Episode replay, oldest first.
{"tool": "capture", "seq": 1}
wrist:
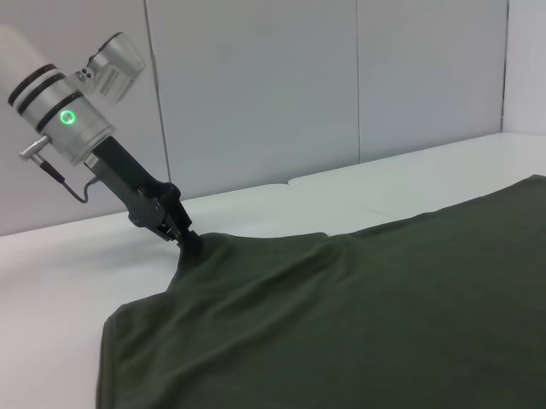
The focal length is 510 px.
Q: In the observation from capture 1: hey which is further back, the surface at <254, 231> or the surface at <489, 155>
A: surface at <489, 155>
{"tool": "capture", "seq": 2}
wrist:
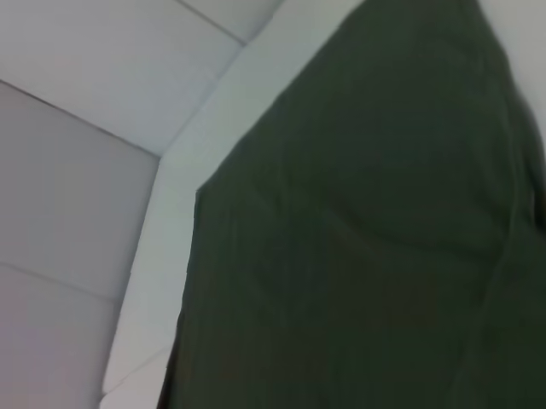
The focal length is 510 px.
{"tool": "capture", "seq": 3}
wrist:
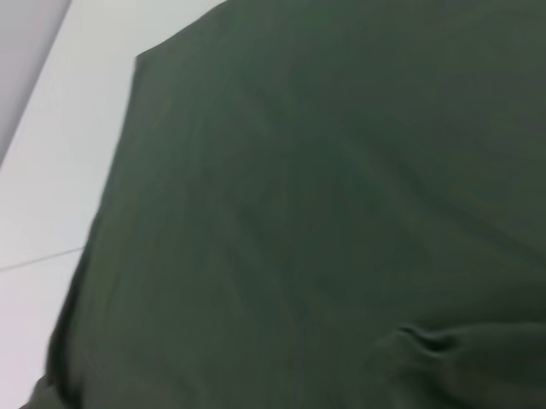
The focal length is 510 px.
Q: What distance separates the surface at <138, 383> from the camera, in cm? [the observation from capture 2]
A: 75.2
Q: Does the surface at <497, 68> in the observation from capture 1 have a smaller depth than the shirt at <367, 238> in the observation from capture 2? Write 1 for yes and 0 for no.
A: 0
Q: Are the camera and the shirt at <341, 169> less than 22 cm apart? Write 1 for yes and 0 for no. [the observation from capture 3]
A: 0
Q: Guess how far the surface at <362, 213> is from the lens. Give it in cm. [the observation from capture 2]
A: 42.5
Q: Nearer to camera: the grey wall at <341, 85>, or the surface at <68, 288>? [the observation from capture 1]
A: surface at <68, 288>
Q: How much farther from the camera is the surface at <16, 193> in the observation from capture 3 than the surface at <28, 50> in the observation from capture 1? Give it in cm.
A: 19.7
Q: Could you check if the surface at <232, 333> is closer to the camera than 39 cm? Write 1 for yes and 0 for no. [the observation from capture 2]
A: 0
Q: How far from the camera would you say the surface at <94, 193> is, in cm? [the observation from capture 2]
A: 110.0
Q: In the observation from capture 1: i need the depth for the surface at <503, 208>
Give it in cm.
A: 64.4
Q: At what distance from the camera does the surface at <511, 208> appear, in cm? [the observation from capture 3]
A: 28.4
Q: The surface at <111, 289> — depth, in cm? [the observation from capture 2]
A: 101.8
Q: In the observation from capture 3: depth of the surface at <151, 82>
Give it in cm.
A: 61.9
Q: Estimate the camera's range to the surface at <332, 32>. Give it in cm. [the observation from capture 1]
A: 91.3
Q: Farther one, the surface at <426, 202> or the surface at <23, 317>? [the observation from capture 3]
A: surface at <23, 317>
